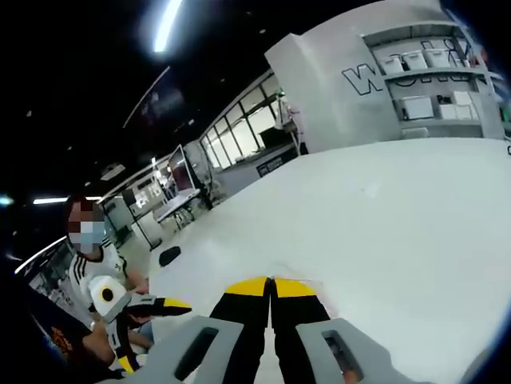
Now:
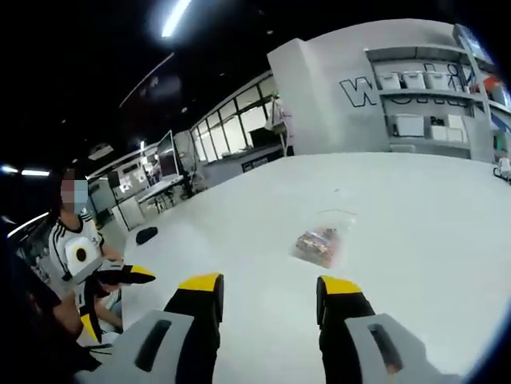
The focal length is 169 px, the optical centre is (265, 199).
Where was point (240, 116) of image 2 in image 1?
[248, 119]
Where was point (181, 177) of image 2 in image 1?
[198, 190]
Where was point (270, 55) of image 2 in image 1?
[267, 54]
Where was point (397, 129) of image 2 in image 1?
[406, 113]
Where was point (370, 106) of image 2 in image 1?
[376, 93]
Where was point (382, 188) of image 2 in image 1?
[405, 182]
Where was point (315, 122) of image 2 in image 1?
[324, 116]
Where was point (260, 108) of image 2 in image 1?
[267, 108]
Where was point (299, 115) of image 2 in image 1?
[307, 110]
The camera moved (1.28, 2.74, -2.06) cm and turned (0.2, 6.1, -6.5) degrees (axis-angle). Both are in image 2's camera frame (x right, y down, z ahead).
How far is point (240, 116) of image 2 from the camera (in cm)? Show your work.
Same point in image 1: (248, 119)
Lens distortion: too large to triangulate
Depth by eye ≈ 417.1 cm
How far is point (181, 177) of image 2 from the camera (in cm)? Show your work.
Same point in image 1: (198, 190)
Lens distortion: too large to triangulate
Depth by eye ≈ 75.2 cm
